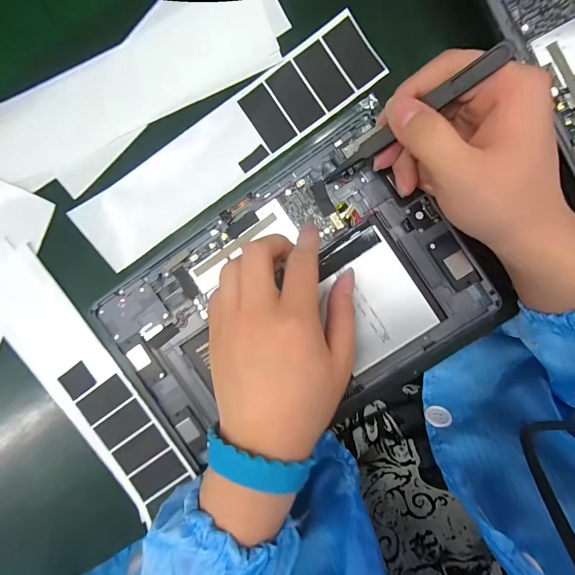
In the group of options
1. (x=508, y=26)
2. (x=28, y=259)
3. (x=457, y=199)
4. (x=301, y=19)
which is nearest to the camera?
(x=457, y=199)

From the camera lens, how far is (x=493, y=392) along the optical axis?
0.274 meters

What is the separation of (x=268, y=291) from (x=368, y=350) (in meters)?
0.099

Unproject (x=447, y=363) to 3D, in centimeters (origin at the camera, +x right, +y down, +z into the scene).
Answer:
(14.6, 6.9, 29.6)

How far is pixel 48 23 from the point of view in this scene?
12.66 inches

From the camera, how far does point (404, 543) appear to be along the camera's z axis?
22.1 centimetres

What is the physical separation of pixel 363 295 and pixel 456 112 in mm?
124

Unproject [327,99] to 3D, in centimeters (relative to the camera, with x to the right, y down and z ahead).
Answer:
(3.1, -14.7, 25.1)

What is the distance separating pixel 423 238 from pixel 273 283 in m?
0.118

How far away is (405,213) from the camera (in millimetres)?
229

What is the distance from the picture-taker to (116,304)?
0.244 metres

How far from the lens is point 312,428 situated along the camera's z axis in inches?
7.14

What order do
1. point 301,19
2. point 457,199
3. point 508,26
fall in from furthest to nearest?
1. point 301,19
2. point 508,26
3. point 457,199

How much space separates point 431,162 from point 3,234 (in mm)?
332

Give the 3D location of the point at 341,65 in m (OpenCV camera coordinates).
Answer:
(0.042, -0.171, 0.248)

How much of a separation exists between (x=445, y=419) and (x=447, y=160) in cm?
20.2

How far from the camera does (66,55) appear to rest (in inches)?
13.42

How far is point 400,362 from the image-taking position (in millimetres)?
234

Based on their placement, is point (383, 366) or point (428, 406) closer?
point (383, 366)

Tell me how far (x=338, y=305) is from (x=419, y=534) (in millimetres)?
168

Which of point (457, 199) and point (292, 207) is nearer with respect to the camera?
point (457, 199)

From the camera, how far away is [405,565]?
21.2 cm

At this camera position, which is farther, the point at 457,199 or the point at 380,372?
the point at 380,372
